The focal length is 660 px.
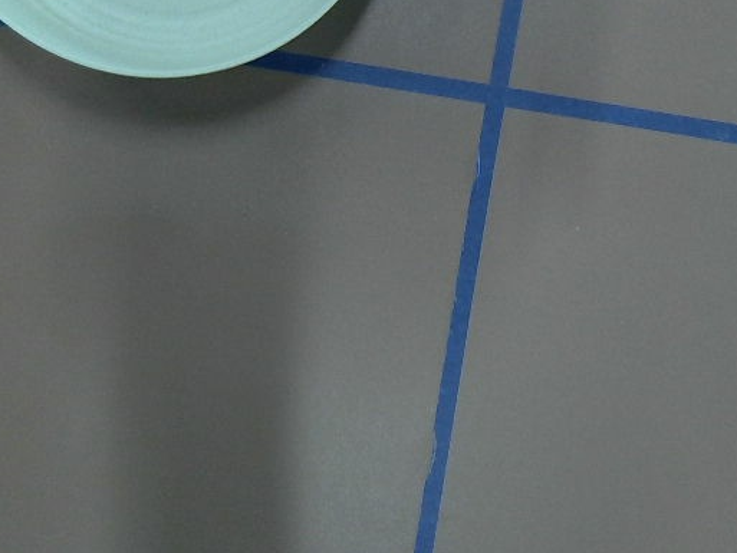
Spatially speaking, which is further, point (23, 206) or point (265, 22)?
point (23, 206)

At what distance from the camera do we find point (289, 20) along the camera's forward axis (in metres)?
0.328

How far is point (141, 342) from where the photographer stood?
14.29 inches

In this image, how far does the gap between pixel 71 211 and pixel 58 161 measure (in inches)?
1.07

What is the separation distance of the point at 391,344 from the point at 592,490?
142mm

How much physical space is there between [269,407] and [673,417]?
8.91 inches

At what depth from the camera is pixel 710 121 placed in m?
0.358

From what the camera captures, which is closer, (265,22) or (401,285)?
(265,22)

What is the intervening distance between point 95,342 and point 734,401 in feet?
1.169

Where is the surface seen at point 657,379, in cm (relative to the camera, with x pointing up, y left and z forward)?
(-5.8, -16.2, 36.8)

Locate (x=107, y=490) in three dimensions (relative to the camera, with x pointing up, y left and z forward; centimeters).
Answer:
(-11.7, 14.3, 36.9)

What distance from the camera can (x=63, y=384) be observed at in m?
0.364

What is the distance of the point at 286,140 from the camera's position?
356 millimetres

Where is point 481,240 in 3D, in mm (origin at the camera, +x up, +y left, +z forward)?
(20, -62, 362)

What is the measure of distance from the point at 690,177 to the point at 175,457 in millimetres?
322

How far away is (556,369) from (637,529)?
4.09 inches

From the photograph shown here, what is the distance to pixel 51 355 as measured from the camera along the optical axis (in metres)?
0.363

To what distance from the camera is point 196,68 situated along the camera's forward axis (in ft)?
1.070

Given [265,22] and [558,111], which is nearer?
[265,22]

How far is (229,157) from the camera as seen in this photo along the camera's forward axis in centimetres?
35.6

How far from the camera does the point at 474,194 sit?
1.180 feet
